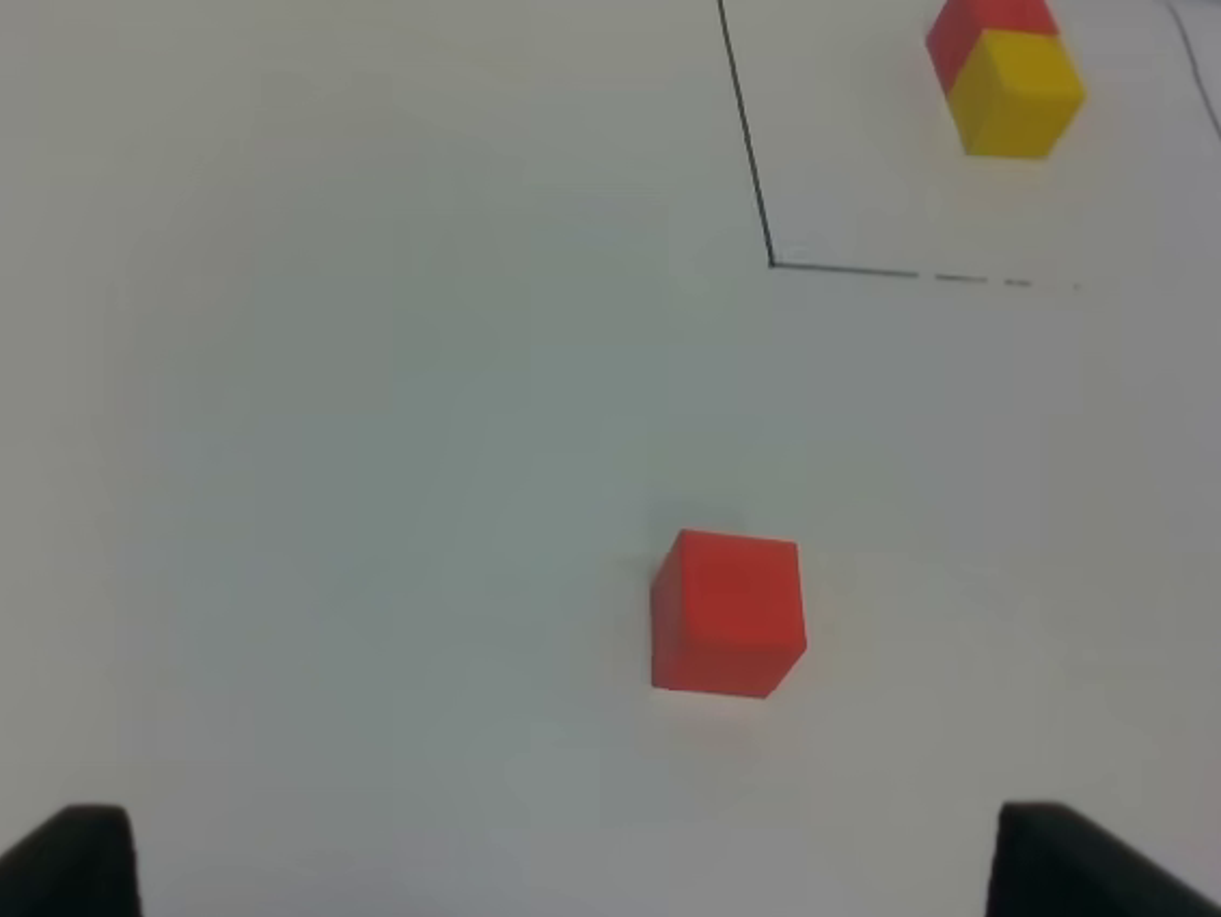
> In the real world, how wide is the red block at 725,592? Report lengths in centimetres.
4.4 centimetres, roughly.
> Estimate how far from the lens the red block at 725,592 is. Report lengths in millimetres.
Somewhere near 362 millimetres.
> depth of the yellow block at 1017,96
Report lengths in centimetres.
Maybe 52.1 centimetres.
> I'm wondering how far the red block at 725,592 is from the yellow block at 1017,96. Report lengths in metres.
Roughly 0.281 metres.
